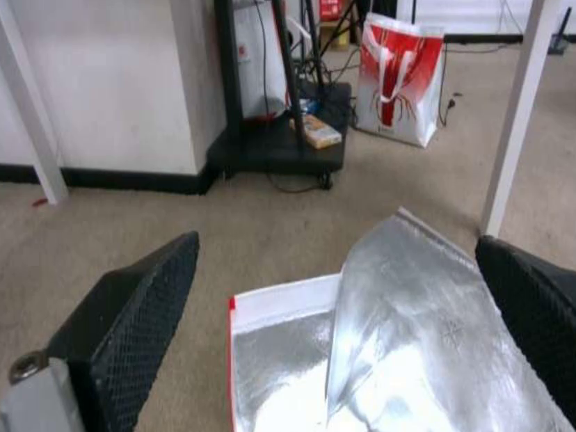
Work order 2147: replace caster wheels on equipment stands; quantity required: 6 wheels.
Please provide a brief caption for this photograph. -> Gripper above an open silver-lined bag
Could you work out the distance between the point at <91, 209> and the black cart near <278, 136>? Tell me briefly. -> About 58.0 centimetres.
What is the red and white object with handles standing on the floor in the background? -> It is a shopping bag with a red lobster-like design.
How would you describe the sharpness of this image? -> Somewhat soft, with limited fine detail
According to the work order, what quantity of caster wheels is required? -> The work order requires 6 wheels.
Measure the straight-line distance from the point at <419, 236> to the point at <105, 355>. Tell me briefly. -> Straight line: 28.9 centimetres.
